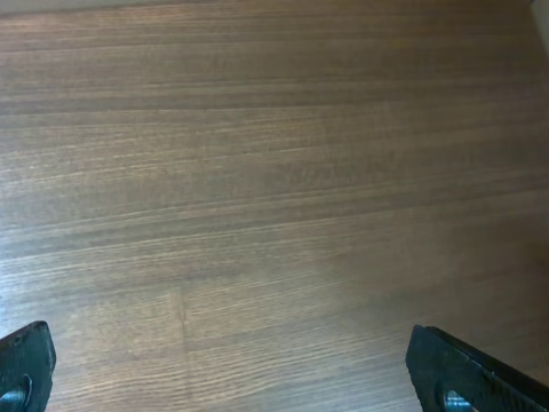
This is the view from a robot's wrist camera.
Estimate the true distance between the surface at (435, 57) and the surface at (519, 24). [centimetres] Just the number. 14
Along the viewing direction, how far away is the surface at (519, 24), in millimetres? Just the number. 490
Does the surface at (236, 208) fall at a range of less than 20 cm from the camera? No
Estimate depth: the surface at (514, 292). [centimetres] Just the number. 40
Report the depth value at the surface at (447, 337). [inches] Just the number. 3
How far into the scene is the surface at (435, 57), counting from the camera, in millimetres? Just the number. 446
